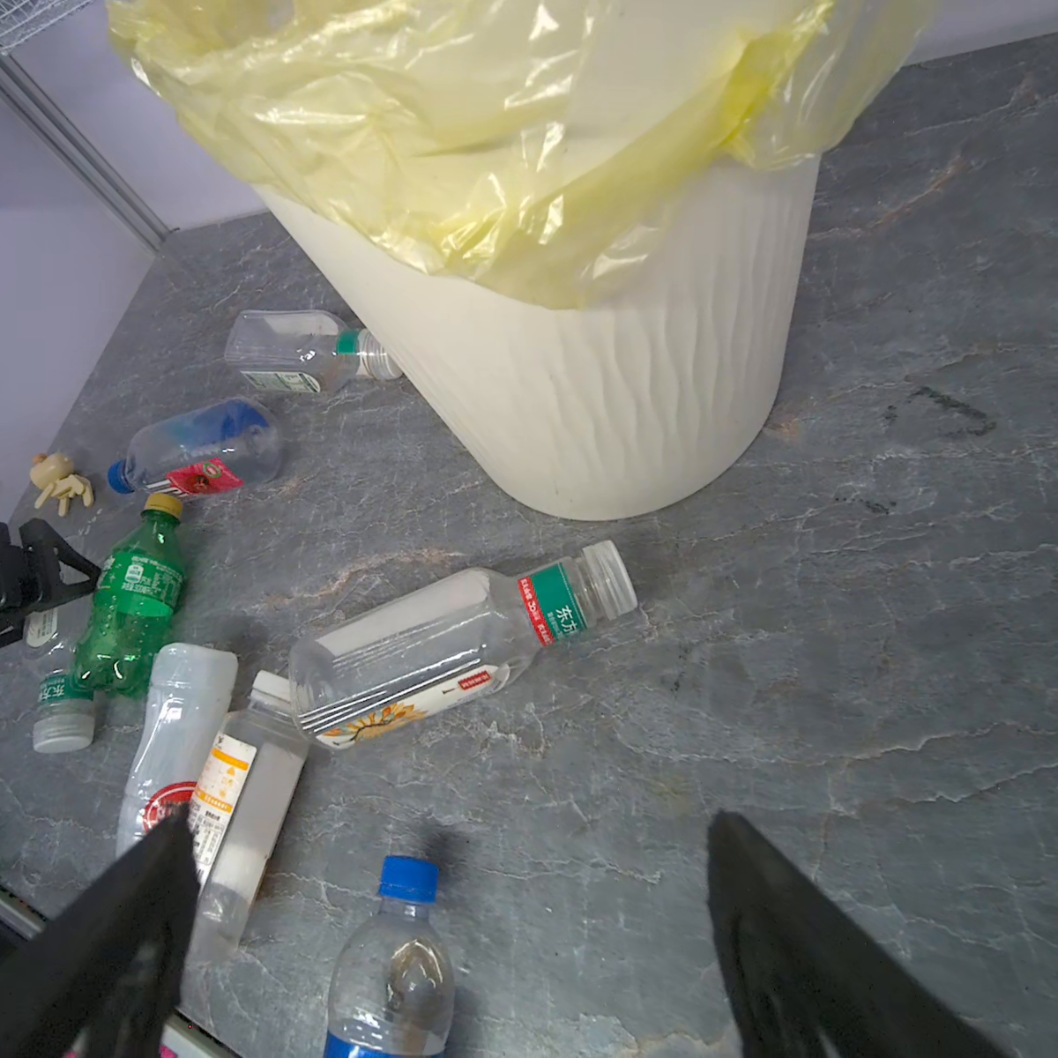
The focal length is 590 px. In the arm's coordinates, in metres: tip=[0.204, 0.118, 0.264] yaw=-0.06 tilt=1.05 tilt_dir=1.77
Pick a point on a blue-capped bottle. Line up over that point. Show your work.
Blue-capped bottle: pixel (390, 994)
Where the gripper would land: (651, 866)
Offset right in the image ≈ -0.120 m
Offset up in the image ≈ -0.048 m
Image right, in the arm's axes = (cos(yaw), sin(yaw)) = (cos(-0.06), sin(-0.06)) = (0.998, -0.060)
Image up, in the arm's axes = (-sin(yaw), cos(yaw)) = (0.060, 0.998)
Move = offset right · image right + offset up · image up = -0.120 · (0.998, -0.060) + (-0.048) · (0.060, 0.998) = (-0.123, -0.041) m
New position = tip + move = (0.204, 0.118) + (-0.123, -0.041) = (0.081, 0.077) m
Distance to move = √((-0.123)² + (-0.041)²) = 0.130 m
Already lined up (within 0.02 m)? 0.130 ≥ 0.02, so no
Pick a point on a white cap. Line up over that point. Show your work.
White cap: pixel (601, 563)
Where the gripper would land: (651, 866)
Offset right in the image ≈ 0.001 m
Offset up in the image ≈ 0.141 m
Image right, in the arm's axes = (cos(yaw), sin(yaw)) = (cos(-0.06), sin(-0.06)) = (0.998, -0.060)
Image up, in the arm's axes = (-sin(yaw), cos(yaw)) = (0.060, 0.998)
Move = offset right · image right + offset up · image up = 0.001 · (0.998, -0.060) + 0.141 · (0.060, 0.998) = (0.009, 0.141) m
New position = tip + move = (0.204, 0.118) + (0.009, 0.141) = (0.213, 0.259) m
Distance to move = √(0.009² + 0.141²) = 0.141 m
Already lined up (within 0.02 m)? 0.141 ≥ 0.02, so no
